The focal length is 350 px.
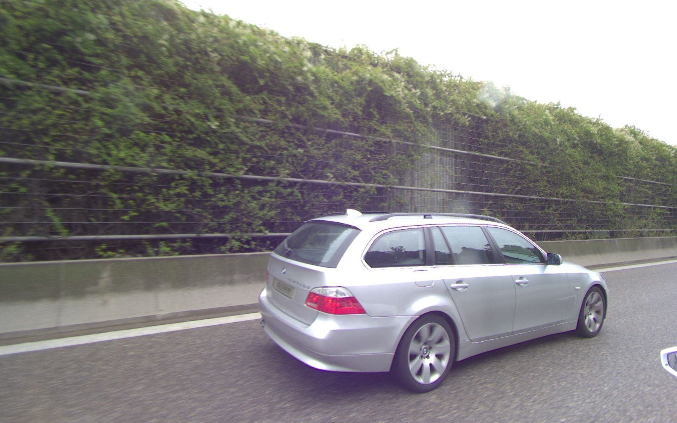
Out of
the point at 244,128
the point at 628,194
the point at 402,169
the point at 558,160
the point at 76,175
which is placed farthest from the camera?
the point at 628,194

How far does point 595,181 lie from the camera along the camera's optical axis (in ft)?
38.9

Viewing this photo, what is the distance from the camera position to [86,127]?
505 cm

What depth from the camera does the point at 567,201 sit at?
11.7 meters

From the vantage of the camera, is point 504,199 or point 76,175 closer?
point 76,175

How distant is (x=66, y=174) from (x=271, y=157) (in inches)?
120

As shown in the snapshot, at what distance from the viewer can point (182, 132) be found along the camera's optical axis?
5518 millimetres

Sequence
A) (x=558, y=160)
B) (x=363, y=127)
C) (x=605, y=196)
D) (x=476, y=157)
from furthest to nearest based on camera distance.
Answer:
(x=605, y=196), (x=558, y=160), (x=476, y=157), (x=363, y=127)

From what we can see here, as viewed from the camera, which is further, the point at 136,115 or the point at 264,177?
the point at 264,177

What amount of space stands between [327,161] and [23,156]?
4669mm

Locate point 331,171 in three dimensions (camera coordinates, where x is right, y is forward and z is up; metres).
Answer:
(-0.18, 7.04, 0.83)

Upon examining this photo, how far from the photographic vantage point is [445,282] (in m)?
3.12

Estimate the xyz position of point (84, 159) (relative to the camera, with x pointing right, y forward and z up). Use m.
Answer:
(-3.76, 5.08, 0.77)

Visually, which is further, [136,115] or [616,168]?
[616,168]

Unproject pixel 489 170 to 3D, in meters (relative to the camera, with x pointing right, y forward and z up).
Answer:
(4.18, 9.75, 1.17)

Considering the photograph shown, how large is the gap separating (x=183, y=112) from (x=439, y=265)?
15.2ft

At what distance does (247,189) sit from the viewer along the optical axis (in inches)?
241

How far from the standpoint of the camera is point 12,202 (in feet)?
15.7

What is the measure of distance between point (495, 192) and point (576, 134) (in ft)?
13.3

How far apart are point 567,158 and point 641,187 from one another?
5.89 meters

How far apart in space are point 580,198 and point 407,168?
25.1ft

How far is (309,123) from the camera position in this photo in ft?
22.5

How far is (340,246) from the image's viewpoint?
272 centimetres
